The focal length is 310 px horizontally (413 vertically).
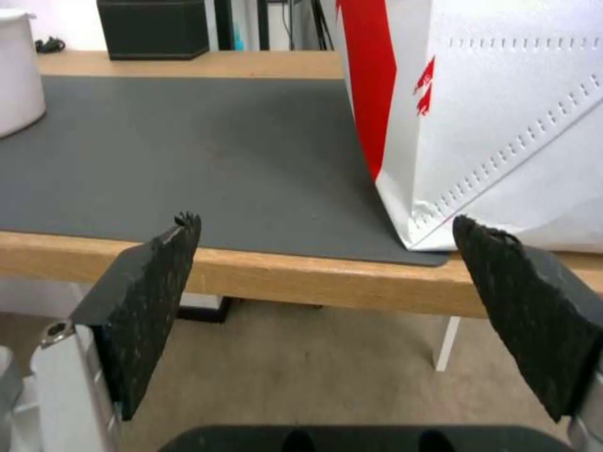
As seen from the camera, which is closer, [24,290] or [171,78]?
[171,78]

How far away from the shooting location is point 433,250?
0.730 ft

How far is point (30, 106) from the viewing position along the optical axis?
38.9cm

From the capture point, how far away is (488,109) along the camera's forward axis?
0.596ft

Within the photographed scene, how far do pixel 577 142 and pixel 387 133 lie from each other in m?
0.111

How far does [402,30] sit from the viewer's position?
0.180 metres

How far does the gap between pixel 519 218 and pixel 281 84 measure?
43.0cm

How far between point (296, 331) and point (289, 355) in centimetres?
8.7

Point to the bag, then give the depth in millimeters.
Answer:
[502,113], 182 millimeters

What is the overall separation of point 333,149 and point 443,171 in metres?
0.170

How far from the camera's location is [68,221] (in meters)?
0.270

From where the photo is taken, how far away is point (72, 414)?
0.200ft

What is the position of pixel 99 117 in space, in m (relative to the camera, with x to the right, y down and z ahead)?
(-0.294, -0.119, 0.443)

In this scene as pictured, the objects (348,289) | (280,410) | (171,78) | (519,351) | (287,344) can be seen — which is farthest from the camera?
(287,344)

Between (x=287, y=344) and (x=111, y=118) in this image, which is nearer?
(x=111, y=118)

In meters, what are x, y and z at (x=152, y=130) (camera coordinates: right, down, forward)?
(-0.198, -0.096, 0.406)

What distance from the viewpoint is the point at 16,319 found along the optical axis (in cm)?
132.3

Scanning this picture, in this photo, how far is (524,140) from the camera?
7.30 inches
